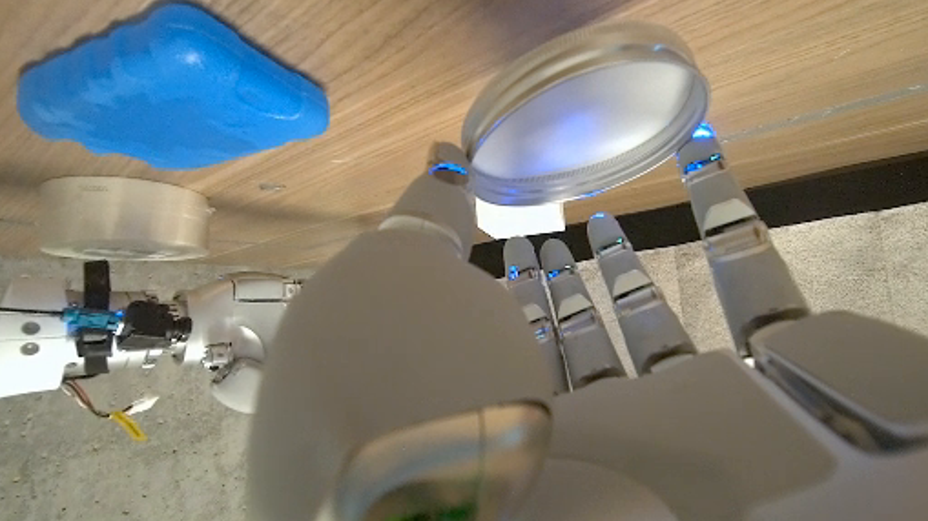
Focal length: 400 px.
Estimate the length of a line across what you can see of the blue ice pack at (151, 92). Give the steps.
True size ≈ 12.9 cm
Endpoints: (27, 127), (273, 58)
Size in the image = √((273 − 27)² + (127 − 58)²) = 255 px
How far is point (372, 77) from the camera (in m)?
0.229
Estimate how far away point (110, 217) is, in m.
0.330
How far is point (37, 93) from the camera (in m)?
0.188
